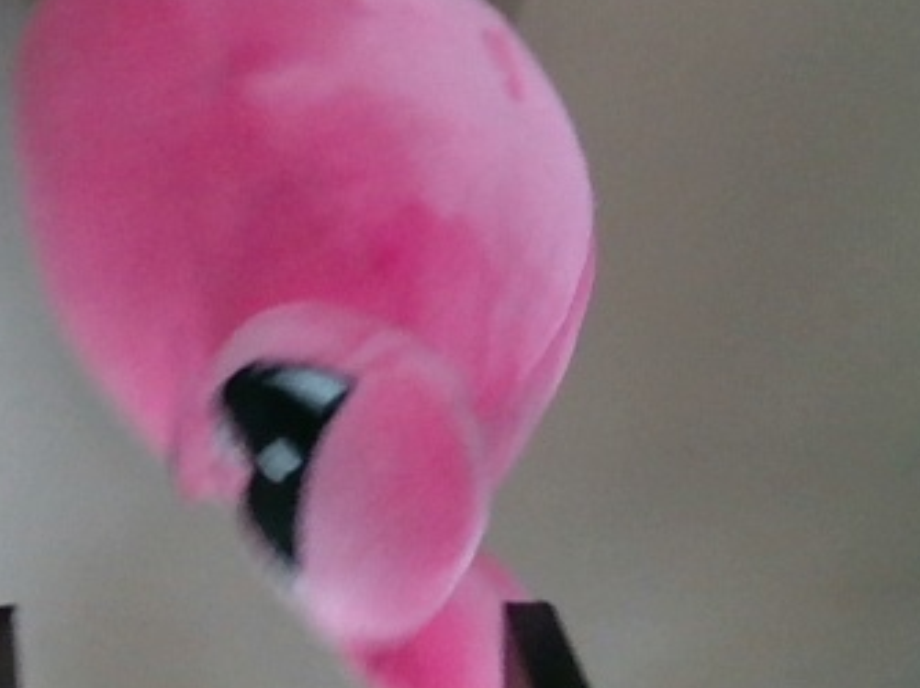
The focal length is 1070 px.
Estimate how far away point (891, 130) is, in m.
0.45
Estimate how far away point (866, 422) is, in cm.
59.9
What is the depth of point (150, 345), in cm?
21.4
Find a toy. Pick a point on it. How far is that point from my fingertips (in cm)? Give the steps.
Where the fingertips would meet: pixel (258, 639), depth ≈ 16.4 cm
Toy: pixel (309, 273), depth ≈ 19.4 cm
Forward = object depth − fingertip depth = 19.4 − 16.4 = 3.0 cm
Right of the fingertips ≈ 0.7 cm
Down from the fingertips ≈ -5.6 cm
Total distance = √(forward² + right² + down²) = √(3.0² + 0.7² + (-5.6)²) = 6.4 cm
